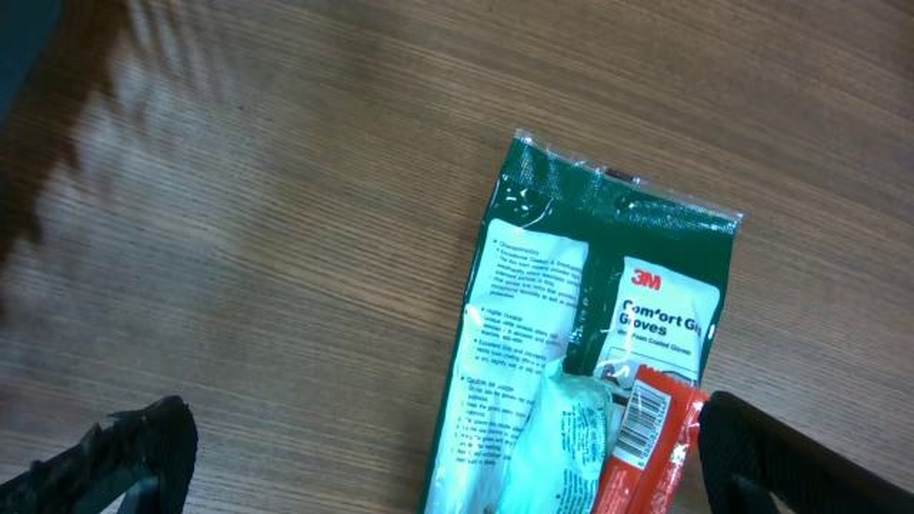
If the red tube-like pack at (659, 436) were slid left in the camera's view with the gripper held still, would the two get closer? yes
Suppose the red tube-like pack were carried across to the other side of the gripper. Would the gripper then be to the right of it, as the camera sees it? yes
